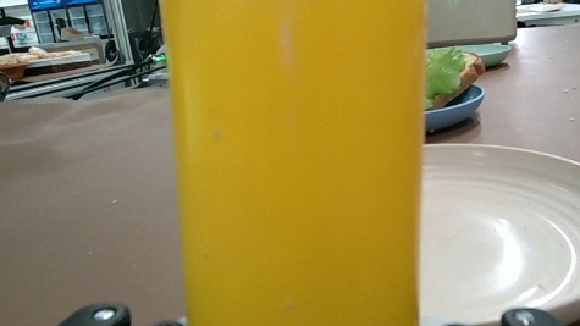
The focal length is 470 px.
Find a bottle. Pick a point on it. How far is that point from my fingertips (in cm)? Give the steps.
Where the fingertips would meet: at (328, 290), depth ~ 16.4 cm
Bottle: at (291, 128), depth ~ 7.2 cm
Forward = object depth - fingertip depth = 7.2 - 16.4 = -9.2 cm
Right of the fingertips ~ 0.0 cm
Down from the fingertips ~ -5.8 cm
Straight-line distance = sqrt(forward**2 + right**2 + down**2) = sqrt((-9.2)**2 + 0.0**2 + (-5.8)**2) = 10.9 cm
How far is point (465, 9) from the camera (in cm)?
114.2
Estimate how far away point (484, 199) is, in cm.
28.7
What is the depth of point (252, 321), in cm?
7.9
